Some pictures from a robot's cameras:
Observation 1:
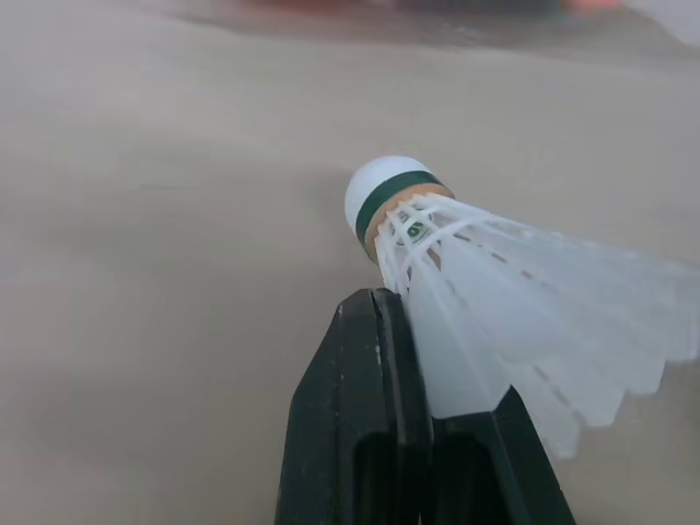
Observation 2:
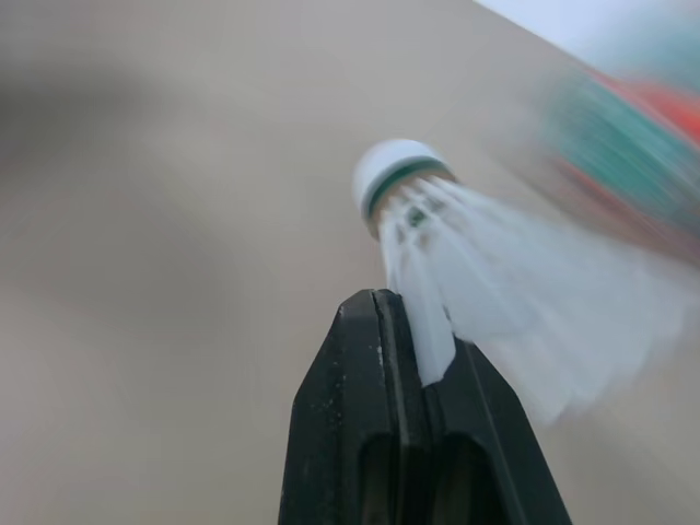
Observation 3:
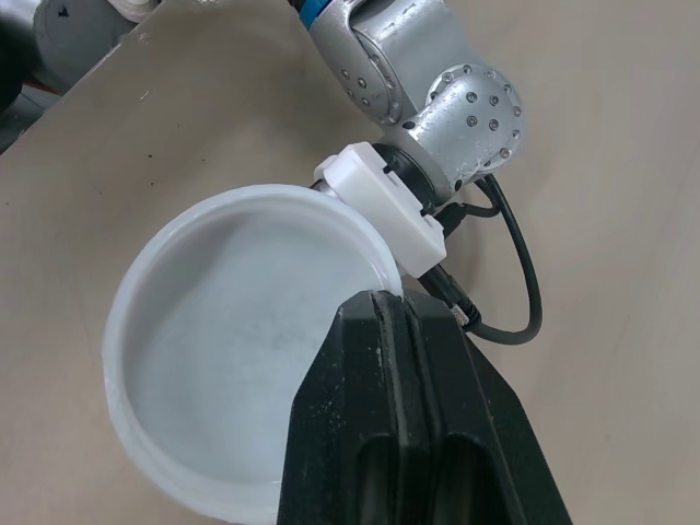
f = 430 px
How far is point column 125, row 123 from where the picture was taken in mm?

around 219 millimetres

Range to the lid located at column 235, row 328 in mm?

around 109 millimetres

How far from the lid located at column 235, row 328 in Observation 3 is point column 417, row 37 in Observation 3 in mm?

around 154 millimetres

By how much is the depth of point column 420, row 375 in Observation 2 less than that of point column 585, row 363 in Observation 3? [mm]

223 millimetres

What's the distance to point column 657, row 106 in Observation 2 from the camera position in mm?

around 261 millimetres

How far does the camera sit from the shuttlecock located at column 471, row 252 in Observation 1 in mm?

around 90 millimetres

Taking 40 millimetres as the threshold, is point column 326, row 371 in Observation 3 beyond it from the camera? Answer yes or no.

yes

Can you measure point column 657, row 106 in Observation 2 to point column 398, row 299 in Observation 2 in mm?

around 279 millimetres

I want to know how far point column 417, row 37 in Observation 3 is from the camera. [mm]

around 189 millimetres

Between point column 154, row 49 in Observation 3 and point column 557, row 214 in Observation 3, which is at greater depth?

point column 557, row 214 in Observation 3

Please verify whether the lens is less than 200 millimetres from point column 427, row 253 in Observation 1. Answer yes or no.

yes

